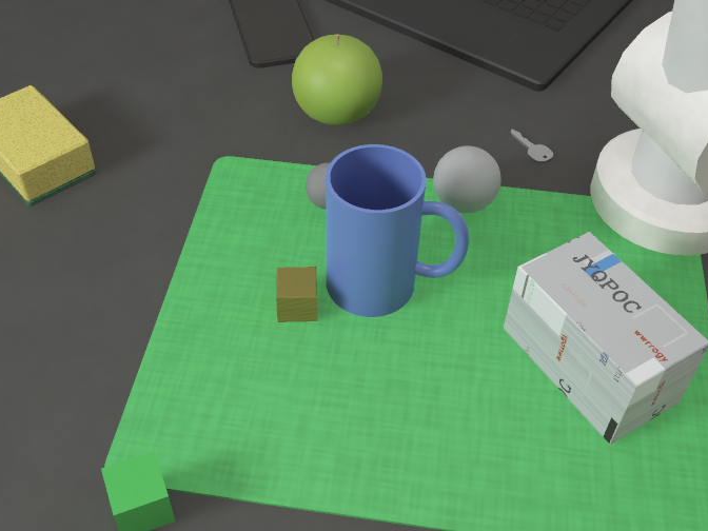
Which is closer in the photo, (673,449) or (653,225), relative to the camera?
(673,449)

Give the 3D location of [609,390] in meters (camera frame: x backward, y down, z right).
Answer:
(-0.608, 0.083, 0.170)

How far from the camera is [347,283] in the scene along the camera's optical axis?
68.3 centimetres

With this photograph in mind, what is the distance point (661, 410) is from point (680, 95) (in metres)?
0.231

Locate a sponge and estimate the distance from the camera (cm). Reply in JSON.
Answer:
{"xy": [31, 144], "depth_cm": 77.3}

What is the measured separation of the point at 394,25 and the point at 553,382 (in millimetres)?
460

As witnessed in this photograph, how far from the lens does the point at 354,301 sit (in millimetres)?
695

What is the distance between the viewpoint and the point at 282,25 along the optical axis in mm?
953

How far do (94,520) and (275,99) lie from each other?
451 millimetres

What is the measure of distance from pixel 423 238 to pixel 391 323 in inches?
3.76

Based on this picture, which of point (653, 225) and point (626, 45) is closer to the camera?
point (653, 225)

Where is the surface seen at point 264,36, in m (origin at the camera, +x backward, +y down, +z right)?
(-0.940, -0.238, -0.092)

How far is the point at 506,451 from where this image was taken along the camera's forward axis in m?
0.629

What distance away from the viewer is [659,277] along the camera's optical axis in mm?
739

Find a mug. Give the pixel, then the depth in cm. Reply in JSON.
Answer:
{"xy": [380, 238], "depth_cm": 63.9}

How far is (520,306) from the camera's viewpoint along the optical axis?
0.664 m

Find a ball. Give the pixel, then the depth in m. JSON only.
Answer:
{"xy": [467, 179], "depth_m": 0.741}

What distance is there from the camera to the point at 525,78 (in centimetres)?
89.8

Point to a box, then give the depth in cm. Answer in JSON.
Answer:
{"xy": [603, 335], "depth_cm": 60.6}

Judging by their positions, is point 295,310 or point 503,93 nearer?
point 295,310

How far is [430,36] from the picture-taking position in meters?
0.940
